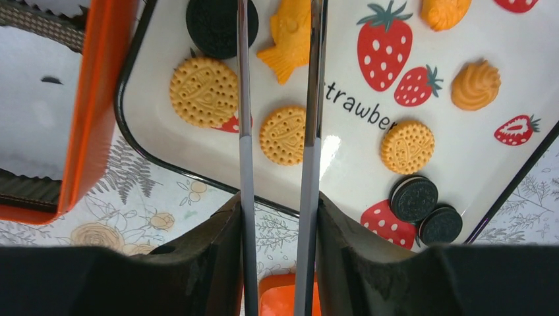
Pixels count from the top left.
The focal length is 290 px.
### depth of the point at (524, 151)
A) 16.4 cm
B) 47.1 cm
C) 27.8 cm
C

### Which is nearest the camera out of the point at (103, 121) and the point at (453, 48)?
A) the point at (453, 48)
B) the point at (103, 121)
B

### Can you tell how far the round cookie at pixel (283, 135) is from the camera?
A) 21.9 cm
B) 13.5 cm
A

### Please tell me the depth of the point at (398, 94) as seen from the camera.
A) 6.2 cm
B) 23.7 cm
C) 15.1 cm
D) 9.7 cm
B

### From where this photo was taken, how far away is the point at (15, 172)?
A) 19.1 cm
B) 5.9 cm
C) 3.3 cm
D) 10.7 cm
A

